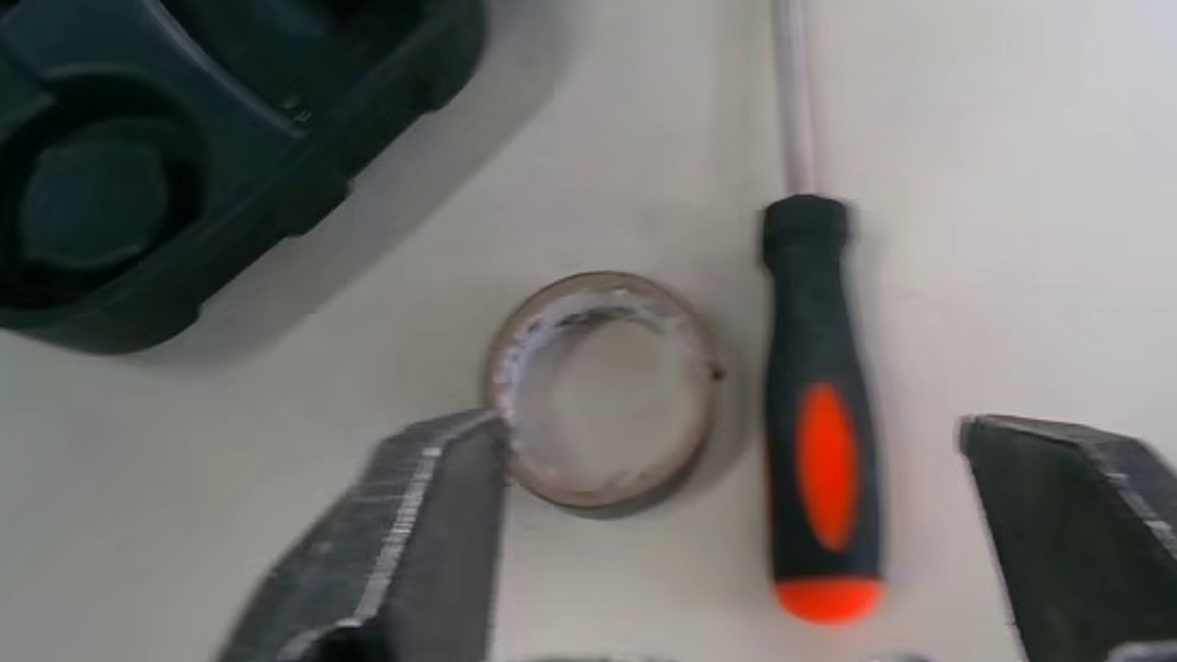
[request] How wide should I open the fingers to get around the screwdriver handle at (818, 420) (inches)?
[reply] About 0.8 inches
[request] Depth to the screwdriver handle at (818, 420), please. Report lengths in inches.
[reply] About 6.9 inches
[request] How long is it, the screwdriver handle at (818, 420) (inches)?
[reply] About 3.6 inches
